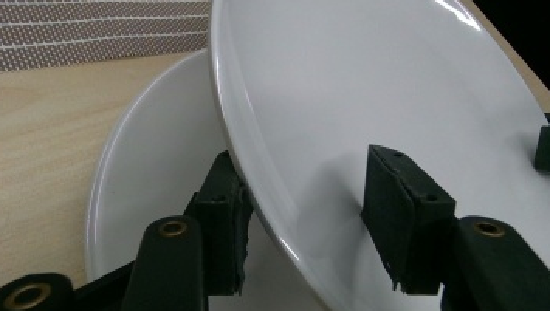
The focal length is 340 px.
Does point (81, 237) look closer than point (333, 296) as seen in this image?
No

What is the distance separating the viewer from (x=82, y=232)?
0.412 feet

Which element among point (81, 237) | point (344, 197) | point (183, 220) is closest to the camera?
point (183, 220)

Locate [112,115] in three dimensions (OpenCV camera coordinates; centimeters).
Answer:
(-7.3, -1.8, 15.2)

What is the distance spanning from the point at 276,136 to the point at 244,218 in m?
0.025

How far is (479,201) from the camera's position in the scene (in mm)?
155

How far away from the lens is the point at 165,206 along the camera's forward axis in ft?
0.409

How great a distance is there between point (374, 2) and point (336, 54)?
5.6cm

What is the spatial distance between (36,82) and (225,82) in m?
0.108

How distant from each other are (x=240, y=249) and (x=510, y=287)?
5.4 centimetres

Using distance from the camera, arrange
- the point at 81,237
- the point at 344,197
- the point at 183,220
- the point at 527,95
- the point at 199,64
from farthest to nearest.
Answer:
the point at 527,95
the point at 199,64
the point at 81,237
the point at 344,197
the point at 183,220

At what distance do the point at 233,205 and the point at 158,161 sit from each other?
0.065m

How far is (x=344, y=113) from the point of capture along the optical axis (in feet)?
0.388

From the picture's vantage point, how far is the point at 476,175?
0.162 m

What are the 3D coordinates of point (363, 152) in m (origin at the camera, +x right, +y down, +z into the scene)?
(0.031, -0.001, 0.116)

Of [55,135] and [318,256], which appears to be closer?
[318,256]

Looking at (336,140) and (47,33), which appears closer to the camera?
(336,140)

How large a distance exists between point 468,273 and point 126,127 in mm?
117

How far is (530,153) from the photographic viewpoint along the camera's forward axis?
7.02 inches

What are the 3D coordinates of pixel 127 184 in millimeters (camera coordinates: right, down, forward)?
(-52, 10, 120)

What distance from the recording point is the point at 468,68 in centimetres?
18.7

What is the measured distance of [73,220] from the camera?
126mm

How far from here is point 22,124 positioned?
134mm
